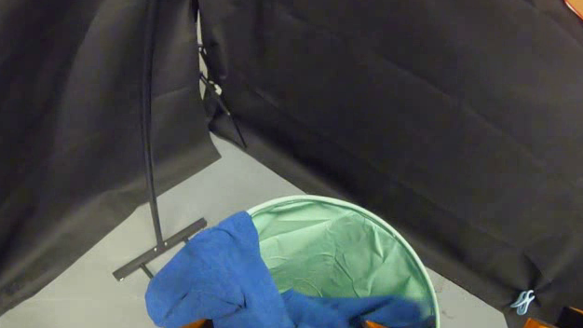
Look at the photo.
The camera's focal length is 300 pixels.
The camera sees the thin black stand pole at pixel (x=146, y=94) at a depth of 15.7 in.
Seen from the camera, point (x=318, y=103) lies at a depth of 33.8 in.
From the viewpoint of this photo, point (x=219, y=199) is 39.1 in away.
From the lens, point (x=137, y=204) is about 34.8 in away.
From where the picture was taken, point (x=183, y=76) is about 32.7 in away.
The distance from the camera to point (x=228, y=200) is 39.2 in.
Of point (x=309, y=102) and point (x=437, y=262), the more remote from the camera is point (x=437, y=262).
